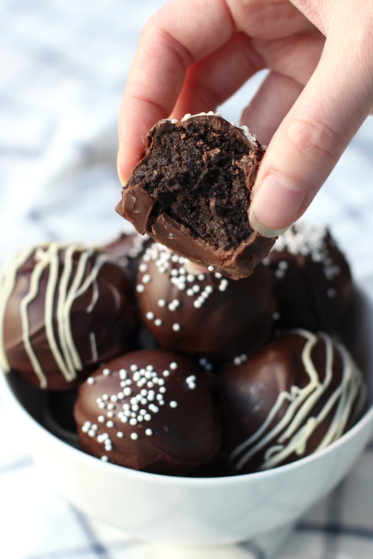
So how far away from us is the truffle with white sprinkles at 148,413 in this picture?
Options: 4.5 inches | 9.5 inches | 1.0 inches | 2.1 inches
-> 9.5 inches
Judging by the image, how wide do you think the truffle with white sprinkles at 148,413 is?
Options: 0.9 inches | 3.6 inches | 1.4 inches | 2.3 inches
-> 1.4 inches
